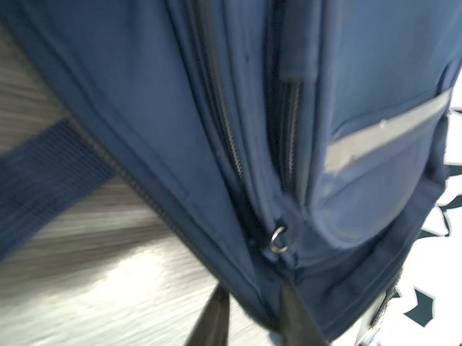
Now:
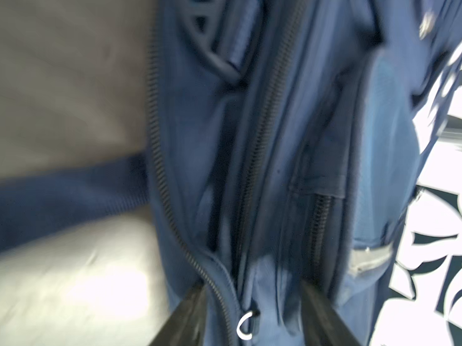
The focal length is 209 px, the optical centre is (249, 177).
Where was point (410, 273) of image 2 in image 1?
[442, 209]
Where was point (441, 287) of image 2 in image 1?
out of view
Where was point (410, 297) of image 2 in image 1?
[443, 235]
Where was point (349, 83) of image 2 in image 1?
out of view
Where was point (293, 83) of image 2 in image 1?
out of view
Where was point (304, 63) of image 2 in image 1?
out of view
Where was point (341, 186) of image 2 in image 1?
moved
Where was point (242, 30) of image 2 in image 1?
out of view
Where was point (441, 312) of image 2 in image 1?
out of view
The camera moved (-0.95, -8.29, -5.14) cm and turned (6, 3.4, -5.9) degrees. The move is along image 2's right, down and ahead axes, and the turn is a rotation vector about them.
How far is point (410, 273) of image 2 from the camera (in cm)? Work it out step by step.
Same point in image 1: (442, 209)
Lens distortion: small, but non-square pixels can throw off triangulation
Depth by eye ≈ 65.9 cm
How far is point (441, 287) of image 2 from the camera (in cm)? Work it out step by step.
Same point in image 1: out of view, so can't triangulate
Depth by eye ≈ 60.7 cm
